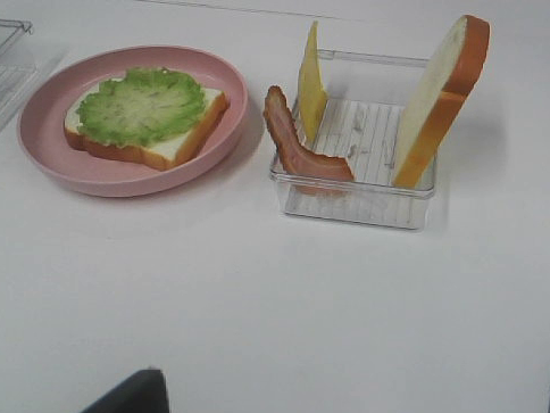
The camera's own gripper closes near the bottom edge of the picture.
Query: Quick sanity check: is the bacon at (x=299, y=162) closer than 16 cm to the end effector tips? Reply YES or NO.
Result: NO.
